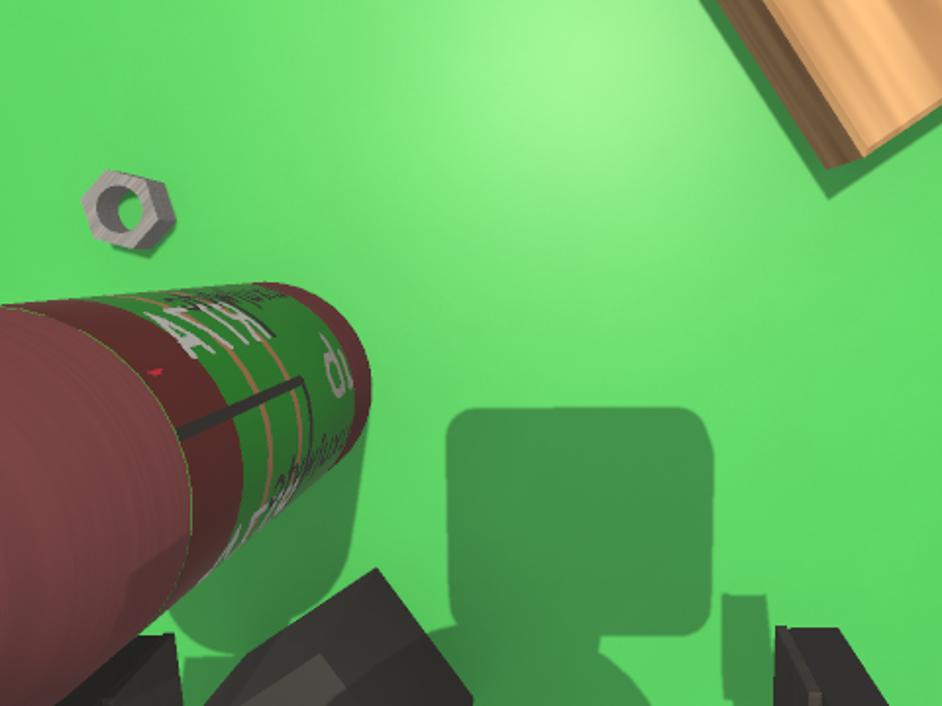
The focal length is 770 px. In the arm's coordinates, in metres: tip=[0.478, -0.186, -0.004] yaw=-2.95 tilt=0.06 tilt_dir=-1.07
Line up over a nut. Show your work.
Nut: pixel (108, 214)
Where the gripper would land: (505, 553)
Error right in the image ≈ -0.091 m
Error up in the image ≈ 0.085 m
Image right, in the arm's axes = (cos(yaw), sin(yaw)) = (cos(-2.95), sin(-2.95)) = (-0.982, -0.190)
Image up, in the arm's axes = (-sin(yaw), cos(yaw)) = (0.190, -0.982)
Move = error right * image right + error up * image up = -0.091 * (-0.982, -0.190) + 0.085 * (0.190, -0.982) = (0.106, -0.066) m
New position = tip + move = (0.478, -0.186) + (0.106, -0.066) = (0.584, -0.252) m
Length of the move = sqrt(0.106^2 + (-0.066)^2) = 0.125 m
Already lined up (within 0.02 m)? 0.125 >= 0.02, so no
